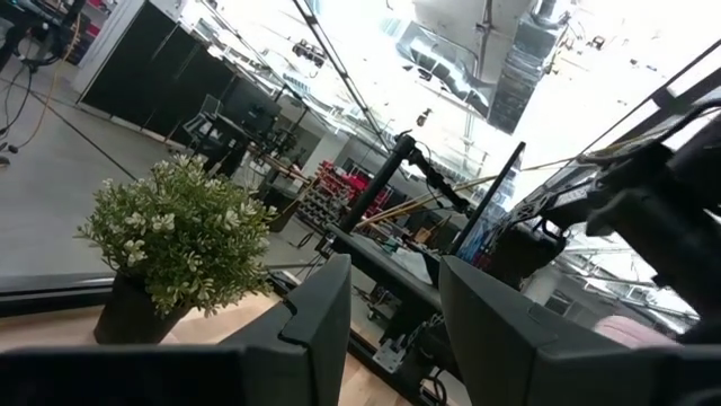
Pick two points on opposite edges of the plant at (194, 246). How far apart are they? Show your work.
Physical size ≈ 19.5 cm
Edge pixels: (105, 188), (263, 291)
Apparent size = √((263 − 105)² + (291 − 188)²) = 189 px
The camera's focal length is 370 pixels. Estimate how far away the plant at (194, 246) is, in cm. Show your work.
Distance = focal length × physical size ÷ apparent size = 370 × 19.5 ÷ 189 = 38.2 cm
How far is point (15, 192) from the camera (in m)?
2.07
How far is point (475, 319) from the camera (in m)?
0.08
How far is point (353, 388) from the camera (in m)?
0.65
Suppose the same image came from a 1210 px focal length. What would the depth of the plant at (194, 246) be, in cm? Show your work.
Distance = focal length × physical size ÷ apparent size = 1210 × 19.5 ÷ 189 = 124.8 cm
